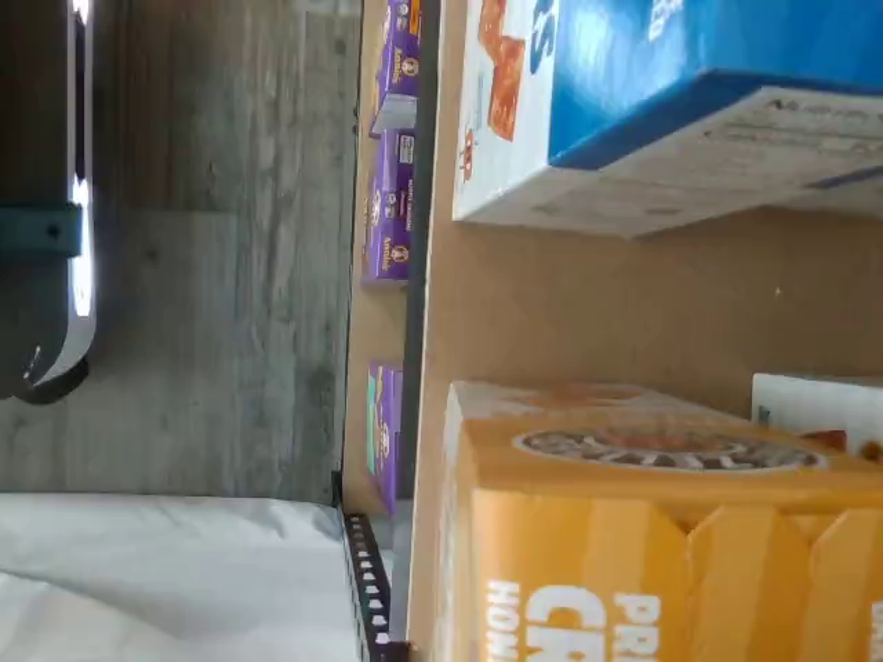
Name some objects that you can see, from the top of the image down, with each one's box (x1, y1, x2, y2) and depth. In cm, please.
- blue and white box: [454, 0, 883, 236]; 14.5 cm
- purple box: [371, 0, 421, 137]; 77.1 cm
- purple box: [363, 131, 414, 284]; 77.1 cm
- purple box: [367, 363, 403, 514]; 82.6 cm
- white box: [752, 374, 883, 461]; 28.4 cm
- white sheet: [0, 495, 357, 662]; 96.5 cm

